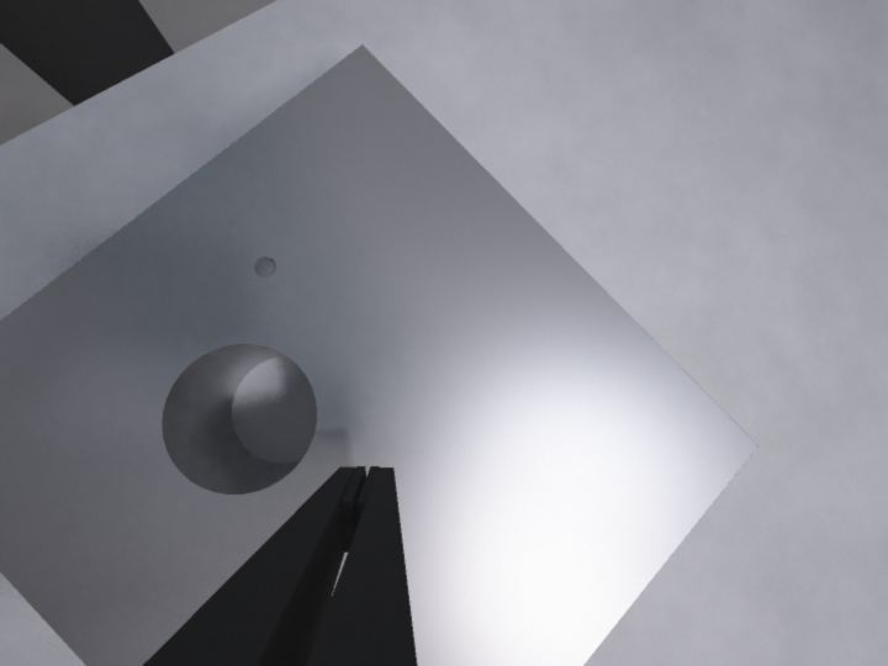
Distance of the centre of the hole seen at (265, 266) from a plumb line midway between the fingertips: 73 millimeters
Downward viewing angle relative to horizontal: 80°
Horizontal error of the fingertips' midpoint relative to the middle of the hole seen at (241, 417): 44 millimeters
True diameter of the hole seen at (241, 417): 46 millimeters
